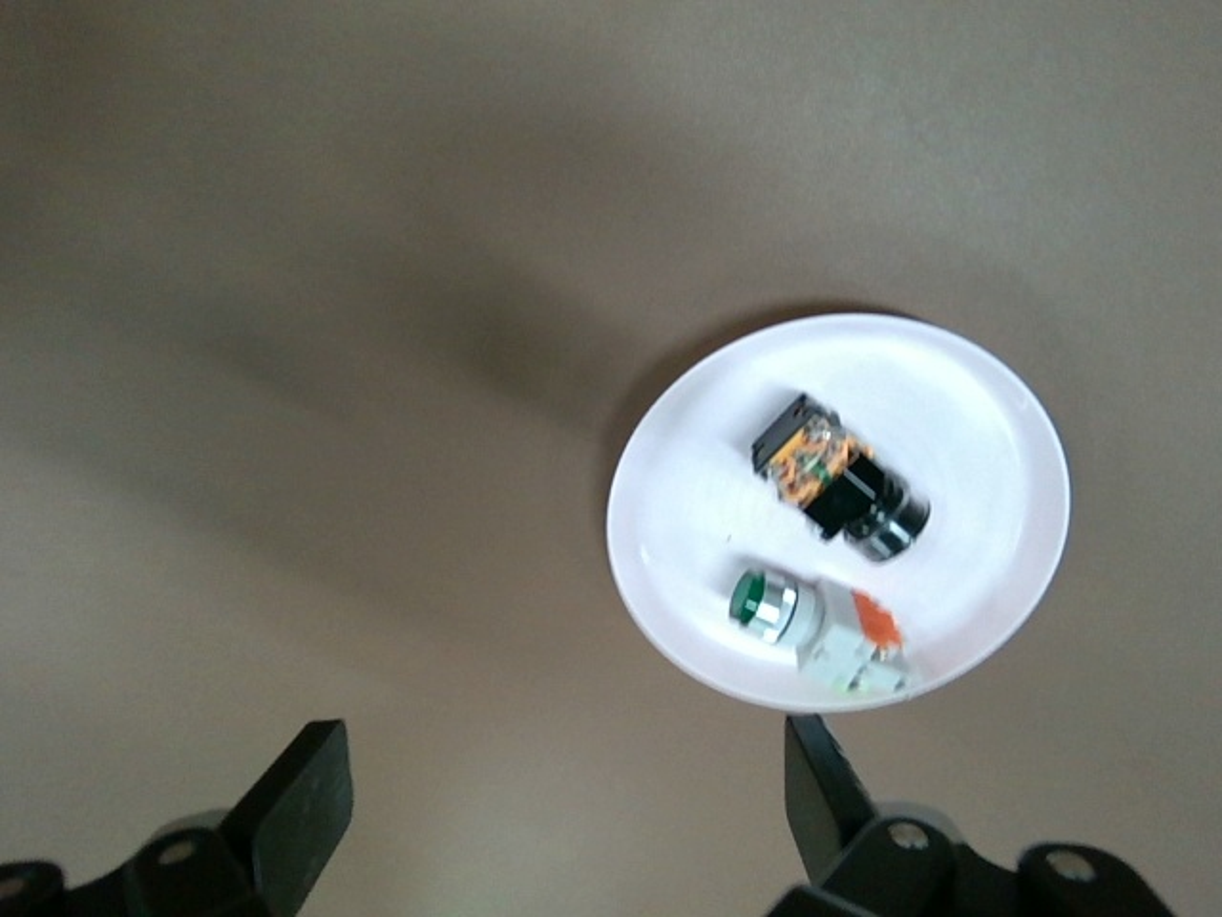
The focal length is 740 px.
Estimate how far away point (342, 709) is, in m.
0.39
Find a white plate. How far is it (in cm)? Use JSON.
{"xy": [944, 411], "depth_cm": 28.6}
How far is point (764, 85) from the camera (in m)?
0.25
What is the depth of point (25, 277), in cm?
30.7
